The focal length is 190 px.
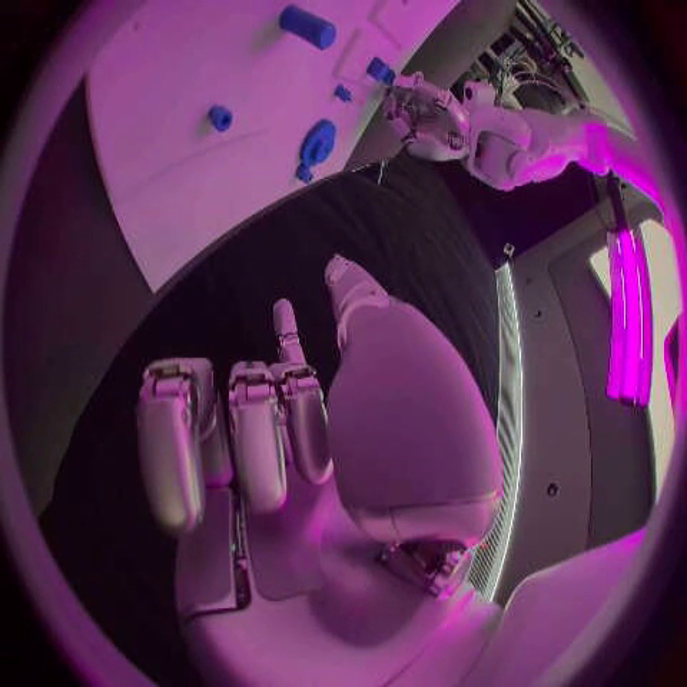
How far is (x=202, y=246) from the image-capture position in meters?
0.18

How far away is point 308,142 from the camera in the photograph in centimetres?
19.5

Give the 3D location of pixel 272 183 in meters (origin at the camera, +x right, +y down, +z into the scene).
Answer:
(-0.089, -0.171, 0.219)

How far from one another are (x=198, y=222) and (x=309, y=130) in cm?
16.1

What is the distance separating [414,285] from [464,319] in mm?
601

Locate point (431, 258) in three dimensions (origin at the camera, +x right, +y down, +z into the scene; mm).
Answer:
(625, -456, 1174)

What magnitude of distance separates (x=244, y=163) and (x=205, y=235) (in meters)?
0.08

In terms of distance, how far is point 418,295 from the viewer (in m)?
0.98

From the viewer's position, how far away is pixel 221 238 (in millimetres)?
209

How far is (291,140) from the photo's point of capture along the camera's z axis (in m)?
0.18

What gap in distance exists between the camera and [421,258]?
1090 mm

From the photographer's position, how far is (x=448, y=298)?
3.865 feet

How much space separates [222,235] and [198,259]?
40mm

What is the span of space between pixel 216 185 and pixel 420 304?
3.239ft

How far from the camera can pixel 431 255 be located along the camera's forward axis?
1182 mm

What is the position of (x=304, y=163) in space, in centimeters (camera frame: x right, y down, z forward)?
(-4.8, -19.7, 22.1)

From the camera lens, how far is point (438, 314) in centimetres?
105.9
